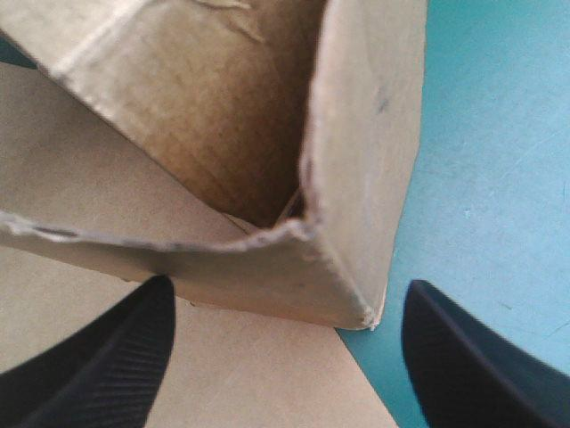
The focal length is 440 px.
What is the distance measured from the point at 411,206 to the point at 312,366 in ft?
0.32

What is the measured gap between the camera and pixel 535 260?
21.7 cm

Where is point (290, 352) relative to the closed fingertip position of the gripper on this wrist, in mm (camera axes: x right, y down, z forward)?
(2, 49, 103)

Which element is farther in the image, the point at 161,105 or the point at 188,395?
the point at 188,395

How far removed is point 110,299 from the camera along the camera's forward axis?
0.845 ft

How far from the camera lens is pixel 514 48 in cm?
25.3

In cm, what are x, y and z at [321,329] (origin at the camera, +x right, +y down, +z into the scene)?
(1.9, 7.0, 22.6)

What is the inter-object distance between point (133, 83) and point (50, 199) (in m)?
0.25

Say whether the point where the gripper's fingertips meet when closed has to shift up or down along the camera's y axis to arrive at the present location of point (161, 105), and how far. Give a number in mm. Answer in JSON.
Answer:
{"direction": "up", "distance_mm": 49}

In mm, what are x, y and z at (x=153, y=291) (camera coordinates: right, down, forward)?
(-31, 23, 106)

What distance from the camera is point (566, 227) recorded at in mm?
219

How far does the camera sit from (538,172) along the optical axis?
0.23 m

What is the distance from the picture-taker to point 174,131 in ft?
0.29

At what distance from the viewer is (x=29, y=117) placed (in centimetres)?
31.5

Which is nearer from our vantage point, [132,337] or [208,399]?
[132,337]

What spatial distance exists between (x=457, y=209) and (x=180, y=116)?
0.18m

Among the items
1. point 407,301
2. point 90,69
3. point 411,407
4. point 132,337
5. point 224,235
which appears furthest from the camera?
point 224,235

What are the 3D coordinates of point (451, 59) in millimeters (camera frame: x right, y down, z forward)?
(98, -78, 260)

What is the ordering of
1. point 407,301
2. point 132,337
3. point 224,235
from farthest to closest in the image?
point 224,235
point 407,301
point 132,337

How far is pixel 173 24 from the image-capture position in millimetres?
79

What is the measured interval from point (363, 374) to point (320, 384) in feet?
0.07

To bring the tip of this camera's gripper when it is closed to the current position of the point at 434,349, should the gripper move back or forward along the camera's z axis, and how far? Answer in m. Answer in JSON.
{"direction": "back", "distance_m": 0.023}

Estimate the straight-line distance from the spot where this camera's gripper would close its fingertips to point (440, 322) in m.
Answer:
0.04

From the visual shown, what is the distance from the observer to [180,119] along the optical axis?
0.292ft

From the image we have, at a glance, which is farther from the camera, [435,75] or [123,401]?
[435,75]
